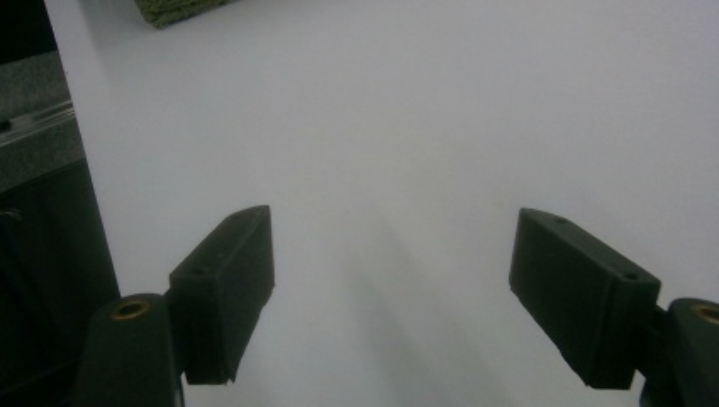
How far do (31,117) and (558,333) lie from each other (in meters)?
1.596

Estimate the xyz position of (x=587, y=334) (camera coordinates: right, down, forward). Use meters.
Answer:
(0.046, 0.027, 0.074)

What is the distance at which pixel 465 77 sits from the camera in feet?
0.838

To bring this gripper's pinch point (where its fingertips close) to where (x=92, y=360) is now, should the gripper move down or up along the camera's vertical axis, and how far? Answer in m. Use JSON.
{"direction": "down", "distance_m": 0.017}

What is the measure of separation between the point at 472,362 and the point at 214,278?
0.446ft

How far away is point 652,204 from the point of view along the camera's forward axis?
0.200m

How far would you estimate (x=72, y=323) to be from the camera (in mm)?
217

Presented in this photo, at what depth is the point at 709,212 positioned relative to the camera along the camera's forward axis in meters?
0.196

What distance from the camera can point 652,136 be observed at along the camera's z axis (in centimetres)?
22.4

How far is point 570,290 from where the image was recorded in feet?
0.260

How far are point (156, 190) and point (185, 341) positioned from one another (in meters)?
0.173

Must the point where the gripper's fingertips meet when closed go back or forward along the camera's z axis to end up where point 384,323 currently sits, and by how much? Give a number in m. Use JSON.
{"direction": "forward", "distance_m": 0.062}

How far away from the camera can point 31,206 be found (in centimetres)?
27.7

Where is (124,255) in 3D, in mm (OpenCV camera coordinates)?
(-126, 28, 197)

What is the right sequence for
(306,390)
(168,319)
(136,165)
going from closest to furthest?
(168,319) < (306,390) < (136,165)

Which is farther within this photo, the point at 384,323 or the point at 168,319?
the point at 384,323

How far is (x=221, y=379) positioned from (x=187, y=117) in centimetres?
21.5

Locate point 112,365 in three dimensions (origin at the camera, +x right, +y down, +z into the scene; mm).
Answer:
(-36, 24, 54)

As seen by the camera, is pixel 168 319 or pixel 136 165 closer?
pixel 168 319

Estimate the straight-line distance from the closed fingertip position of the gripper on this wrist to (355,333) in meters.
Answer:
0.082

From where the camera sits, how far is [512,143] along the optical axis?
22.5cm

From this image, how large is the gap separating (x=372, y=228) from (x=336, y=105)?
94 mm

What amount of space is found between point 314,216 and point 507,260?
0.104 meters

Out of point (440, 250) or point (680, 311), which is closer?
point (680, 311)

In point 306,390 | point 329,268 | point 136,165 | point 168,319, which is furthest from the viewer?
point 136,165

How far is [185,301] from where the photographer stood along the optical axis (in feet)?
0.228

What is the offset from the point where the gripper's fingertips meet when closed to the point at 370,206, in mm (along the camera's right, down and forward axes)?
(-2, -5, 94)
